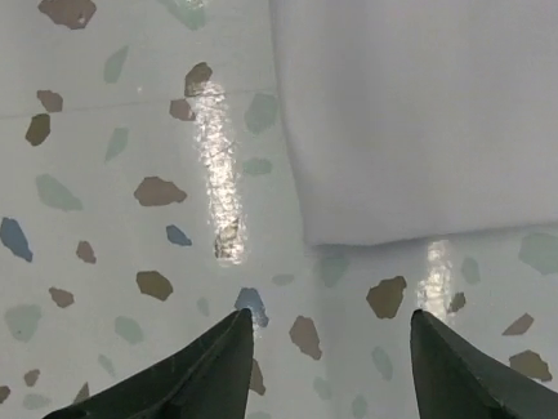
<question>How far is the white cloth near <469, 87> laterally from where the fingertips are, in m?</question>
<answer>It's 0.050 meters to the right.</answer>
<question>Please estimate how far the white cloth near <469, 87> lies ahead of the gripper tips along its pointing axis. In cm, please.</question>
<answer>8.5 centimeters in the pointing direction.</answer>
